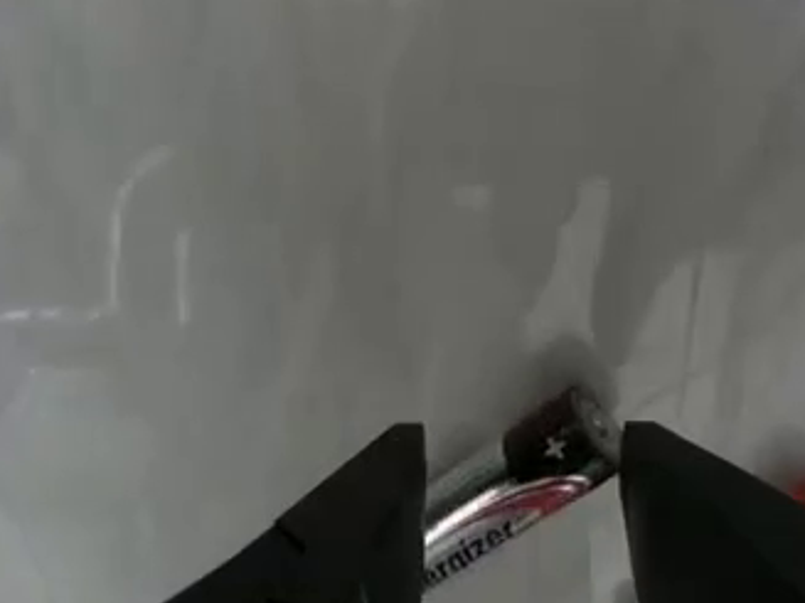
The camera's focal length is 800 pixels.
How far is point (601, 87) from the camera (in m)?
0.099
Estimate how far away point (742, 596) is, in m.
0.070
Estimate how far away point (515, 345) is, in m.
0.119
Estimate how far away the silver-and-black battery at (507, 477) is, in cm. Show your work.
Actual size ≈ 1.3 cm
Edge pixels: (491, 450), (536, 524)
Apparent size = √((536 - 491)² + (524 - 450)²) = 87 px
Depth = focal length · actual size / apparent size = 800 · 1.3 / 87 = 12.0 cm
